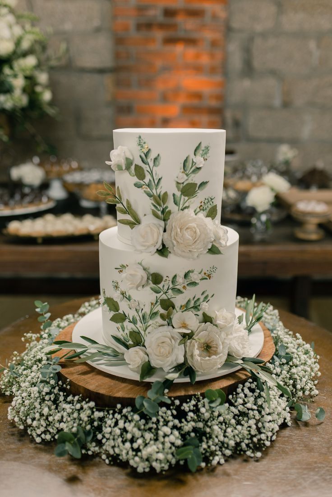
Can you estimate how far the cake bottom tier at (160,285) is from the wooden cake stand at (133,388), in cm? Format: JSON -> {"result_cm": 15.1}
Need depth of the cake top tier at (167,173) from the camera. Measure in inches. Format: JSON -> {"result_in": 38.5}
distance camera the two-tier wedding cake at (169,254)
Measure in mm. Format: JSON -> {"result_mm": 979}
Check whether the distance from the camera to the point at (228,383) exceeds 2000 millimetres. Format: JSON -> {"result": false}
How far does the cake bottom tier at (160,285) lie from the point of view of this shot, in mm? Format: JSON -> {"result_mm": 998}
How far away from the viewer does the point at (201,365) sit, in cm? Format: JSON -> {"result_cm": 97.7}
